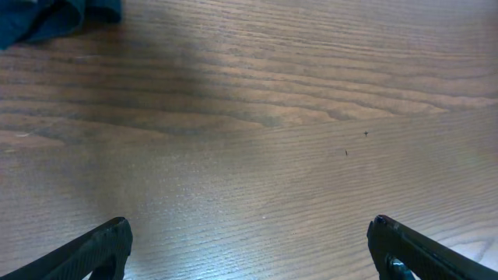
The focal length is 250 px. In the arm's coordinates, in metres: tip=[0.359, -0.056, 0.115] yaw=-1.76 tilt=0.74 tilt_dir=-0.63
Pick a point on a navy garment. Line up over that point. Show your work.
Navy garment: pixel (35, 19)
Spot straight below the gripper: (193, 208)
Offset right in the image ~ -0.108 m
Offset up in the image ~ 0.114 m
Image right, in the arm's axes = (cos(yaw), sin(yaw)) = (cos(-1.76), sin(-1.76)) = (-0.188, -0.982)
Image up, in the arm's axes = (-sin(yaw), cos(yaw)) = (0.982, -0.188)
Move = offset right * image right + offset up * image up = -0.108 * (-0.188, -0.982) + 0.114 * (0.982, -0.188) = (0.132, 0.085) m
New position = tip + move = (0.359, -0.056) + (0.132, 0.085) = (0.491, 0.029) m
Length of the move = sqrt(0.132**2 + 0.085**2) = 0.157 m
Already lined up (within 0.02 m)? 0.157 >= 0.02, so no
